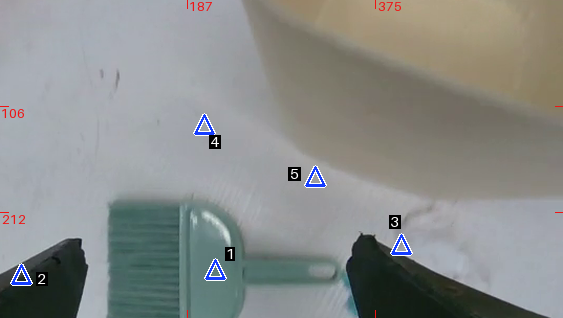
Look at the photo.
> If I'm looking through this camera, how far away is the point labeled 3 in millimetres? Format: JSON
{"value_mm": 373}
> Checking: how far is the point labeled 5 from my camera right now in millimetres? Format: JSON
{"value_mm": 382}
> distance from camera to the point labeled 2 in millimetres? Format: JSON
{"value_mm": 95}
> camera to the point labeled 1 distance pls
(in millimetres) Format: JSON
{"value_mm": 372}
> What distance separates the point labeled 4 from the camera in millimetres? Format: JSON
{"value_mm": 391}
